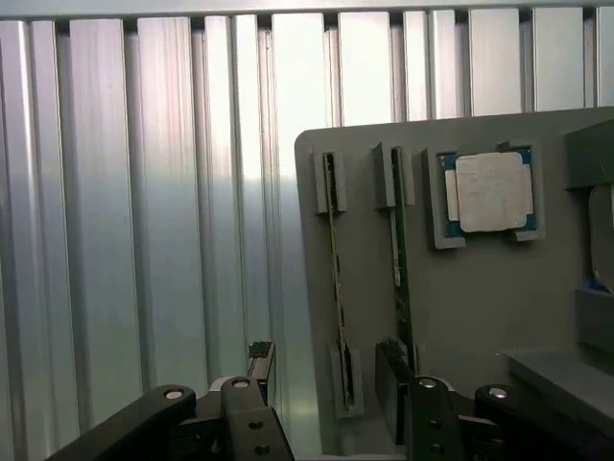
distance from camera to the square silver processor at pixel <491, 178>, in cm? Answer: 20.9 centimeters, roughly.
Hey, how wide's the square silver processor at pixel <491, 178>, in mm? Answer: It measures about 40 millimeters.
